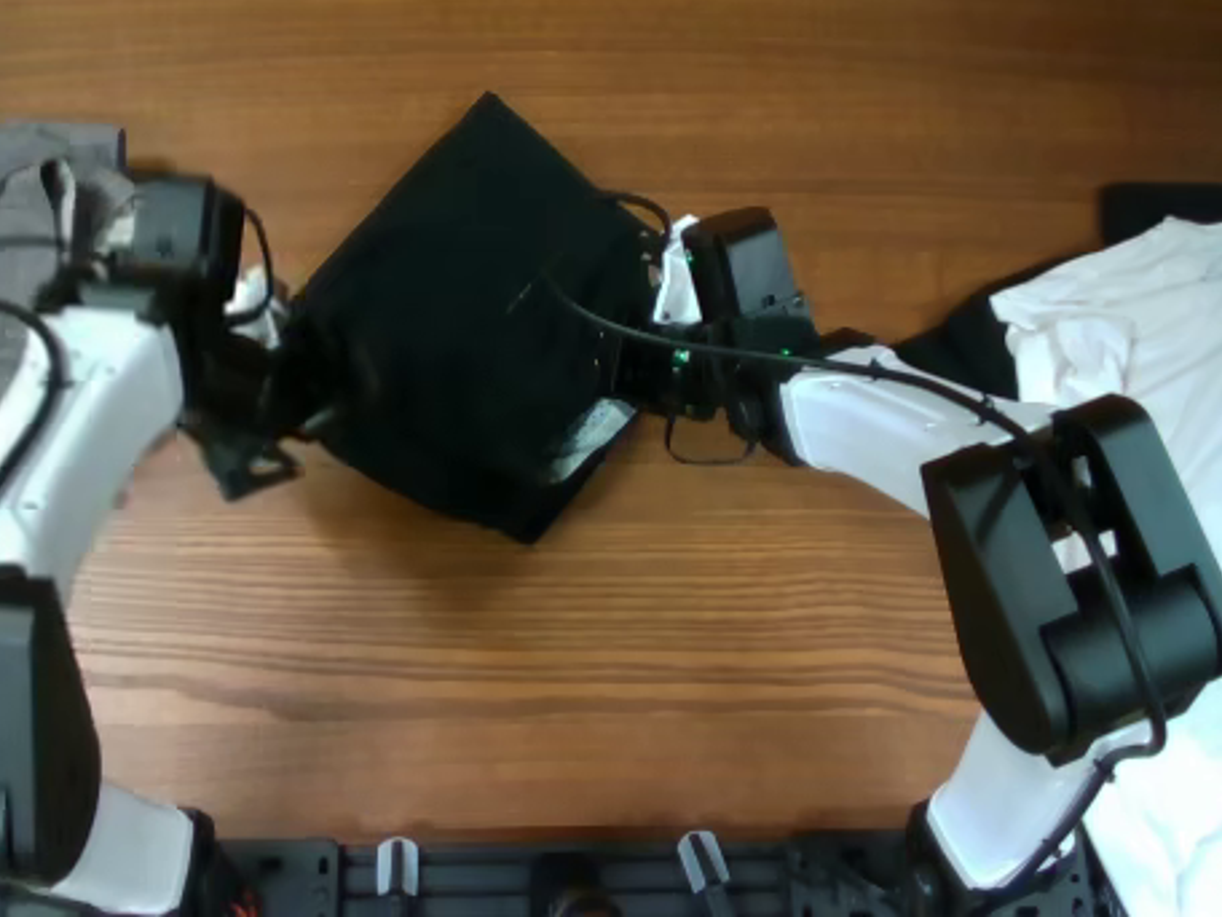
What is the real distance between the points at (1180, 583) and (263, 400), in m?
0.491
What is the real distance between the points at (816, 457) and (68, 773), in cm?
41.1
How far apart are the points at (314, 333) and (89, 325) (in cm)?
20.4
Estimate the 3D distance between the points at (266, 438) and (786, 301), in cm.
33.1
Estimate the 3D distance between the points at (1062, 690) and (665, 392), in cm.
39.8
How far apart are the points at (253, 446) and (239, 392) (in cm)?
6.2
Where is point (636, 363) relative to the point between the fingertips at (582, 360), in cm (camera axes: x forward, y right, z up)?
-9.9, 3.1, -0.8
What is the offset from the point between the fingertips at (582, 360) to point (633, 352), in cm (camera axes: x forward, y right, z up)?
-10.2, 2.9, -0.1
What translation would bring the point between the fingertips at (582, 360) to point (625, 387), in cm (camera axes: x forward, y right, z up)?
-10.4, 2.4, -2.4
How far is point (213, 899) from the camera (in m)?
0.705
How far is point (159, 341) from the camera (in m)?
0.577
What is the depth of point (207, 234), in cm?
69.0
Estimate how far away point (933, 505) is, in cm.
50.5
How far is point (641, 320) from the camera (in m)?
0.835
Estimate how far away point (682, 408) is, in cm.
86.5
